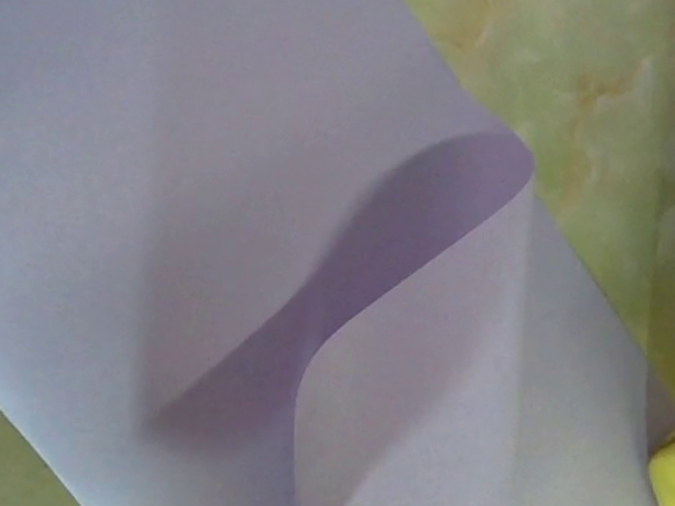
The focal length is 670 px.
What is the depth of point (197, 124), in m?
0.108
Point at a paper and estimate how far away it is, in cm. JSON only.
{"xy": [142, 153], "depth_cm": 10.5}
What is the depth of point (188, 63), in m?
0.109
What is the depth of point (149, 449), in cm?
10.1
